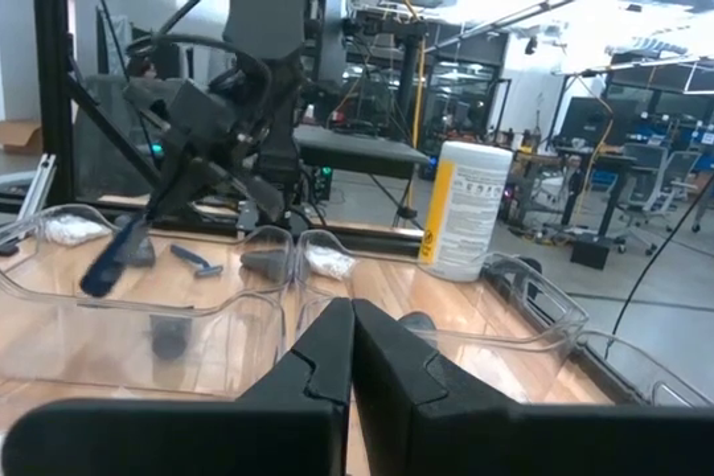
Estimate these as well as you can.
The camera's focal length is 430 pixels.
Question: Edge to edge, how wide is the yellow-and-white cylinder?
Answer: Approximately 99 mm.

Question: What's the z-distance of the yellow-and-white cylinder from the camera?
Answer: Approximately 640 mm.

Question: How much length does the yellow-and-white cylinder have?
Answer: Approximately 216 mm.

